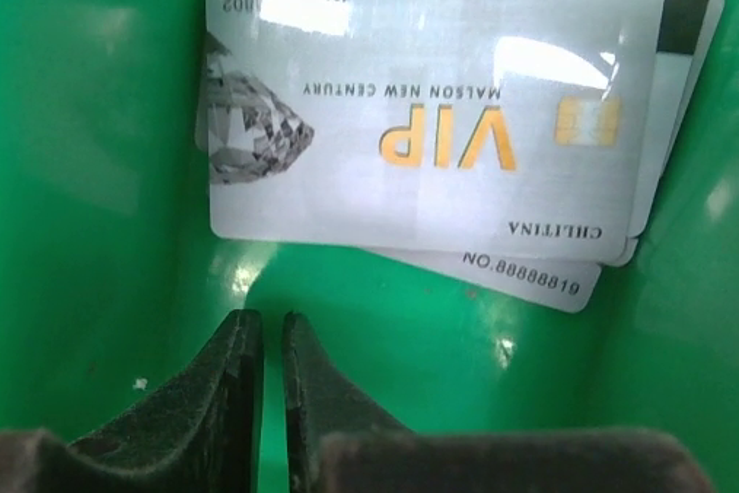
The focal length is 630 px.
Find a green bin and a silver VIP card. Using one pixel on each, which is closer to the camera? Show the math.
Green bin: at (73, 282), depth ≈ 10.2 cm
Silver VIP card: at (424, 99), depth ≈ 12.6 cm
Depths: 10.2 < 12.6
Closer to the camera: green bin
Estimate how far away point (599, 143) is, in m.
0.122
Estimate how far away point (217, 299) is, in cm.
15.1
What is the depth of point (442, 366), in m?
0.147
